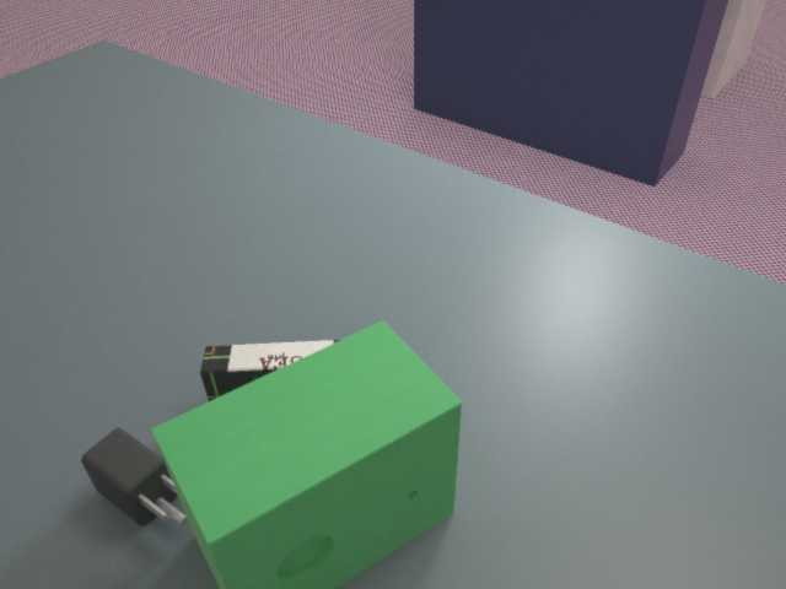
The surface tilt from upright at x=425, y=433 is 0 degrees.
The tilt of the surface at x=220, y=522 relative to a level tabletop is 0 degrees.
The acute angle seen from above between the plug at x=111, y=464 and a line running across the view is 35 degrees.
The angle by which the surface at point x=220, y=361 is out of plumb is 90 degrees.
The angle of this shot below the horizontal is 41 degrees.
